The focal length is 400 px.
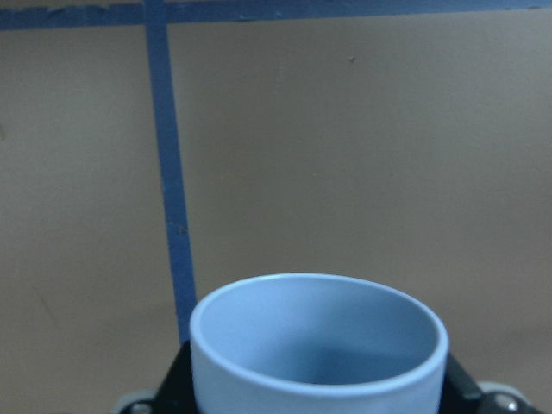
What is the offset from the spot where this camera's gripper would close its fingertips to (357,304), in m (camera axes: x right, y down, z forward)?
(0.021, -0.017, 0.007)

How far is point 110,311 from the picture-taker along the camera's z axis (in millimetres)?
190

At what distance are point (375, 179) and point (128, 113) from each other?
124mm

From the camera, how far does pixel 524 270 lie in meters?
0.21

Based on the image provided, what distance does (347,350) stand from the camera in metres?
0.15

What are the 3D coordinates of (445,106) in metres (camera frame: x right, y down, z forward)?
(0.085, -0.051, 0.205)

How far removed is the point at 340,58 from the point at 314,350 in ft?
0.45

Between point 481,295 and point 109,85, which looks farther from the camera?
point 481,295

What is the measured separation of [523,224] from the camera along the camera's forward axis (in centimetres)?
21.1

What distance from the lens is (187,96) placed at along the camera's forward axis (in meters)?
0.19

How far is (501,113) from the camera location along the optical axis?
208 millimetres

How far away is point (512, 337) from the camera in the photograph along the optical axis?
211 mm

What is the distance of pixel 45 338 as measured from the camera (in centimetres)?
18.7

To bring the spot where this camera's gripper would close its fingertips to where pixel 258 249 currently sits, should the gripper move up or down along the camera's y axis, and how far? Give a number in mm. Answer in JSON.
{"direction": "up", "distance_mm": 37}

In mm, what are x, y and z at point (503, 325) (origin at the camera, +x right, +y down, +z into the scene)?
(119, 63, 211)

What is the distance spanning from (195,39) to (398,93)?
4.07 inches

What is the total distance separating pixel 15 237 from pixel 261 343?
0.13 meters

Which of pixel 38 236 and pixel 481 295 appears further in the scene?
pixel 481 295

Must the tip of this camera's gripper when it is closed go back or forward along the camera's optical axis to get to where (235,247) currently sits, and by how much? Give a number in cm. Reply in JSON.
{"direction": "forward", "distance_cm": 3.5}

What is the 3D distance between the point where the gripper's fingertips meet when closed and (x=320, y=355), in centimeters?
0.7

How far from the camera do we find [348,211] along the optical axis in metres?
0.20

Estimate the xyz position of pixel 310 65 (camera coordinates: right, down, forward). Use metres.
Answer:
(0.016, -0.070, 0.197)

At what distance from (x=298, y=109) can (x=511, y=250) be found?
134 millimetres

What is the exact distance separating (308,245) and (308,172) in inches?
1.43
